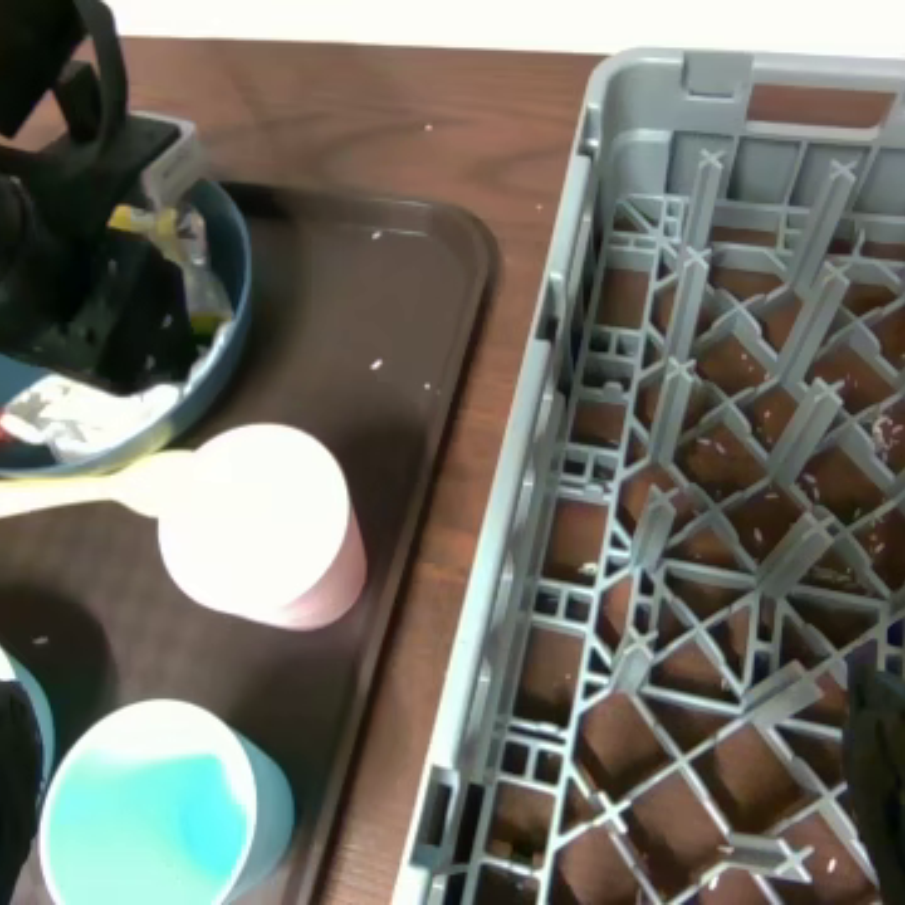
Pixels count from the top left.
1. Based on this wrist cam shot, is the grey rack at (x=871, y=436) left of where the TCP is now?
No
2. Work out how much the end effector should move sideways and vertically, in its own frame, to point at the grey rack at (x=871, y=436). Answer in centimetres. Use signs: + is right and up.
(20.1, -7.7)
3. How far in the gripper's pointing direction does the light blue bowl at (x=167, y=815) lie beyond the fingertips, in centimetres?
17.4
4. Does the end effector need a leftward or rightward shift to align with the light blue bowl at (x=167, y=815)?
left
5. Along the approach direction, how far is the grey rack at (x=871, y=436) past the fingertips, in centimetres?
26.8
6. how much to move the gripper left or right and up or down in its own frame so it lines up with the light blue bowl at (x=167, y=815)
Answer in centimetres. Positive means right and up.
(-11.0, -21.2)
